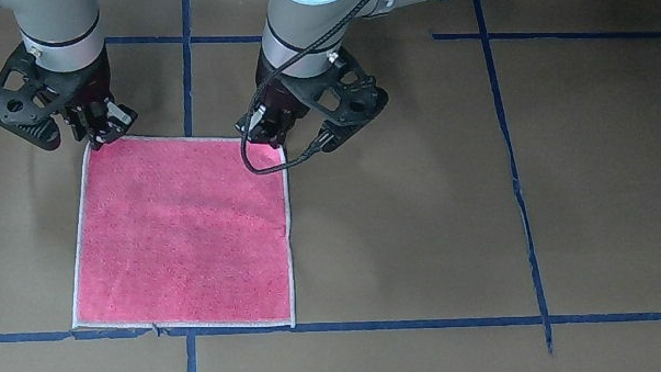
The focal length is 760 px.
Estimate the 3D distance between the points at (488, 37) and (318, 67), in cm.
40.3
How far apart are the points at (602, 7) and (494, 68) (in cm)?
19.9
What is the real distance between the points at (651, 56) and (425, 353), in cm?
53.7
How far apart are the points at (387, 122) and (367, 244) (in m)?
0.173
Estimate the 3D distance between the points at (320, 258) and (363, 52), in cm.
30.4
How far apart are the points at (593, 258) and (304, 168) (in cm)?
35.4
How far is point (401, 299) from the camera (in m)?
0.861
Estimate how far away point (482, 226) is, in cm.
90.0
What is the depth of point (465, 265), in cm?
88.1
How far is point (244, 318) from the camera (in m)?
0.837
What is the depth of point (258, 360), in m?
0.821
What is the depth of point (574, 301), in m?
0.871
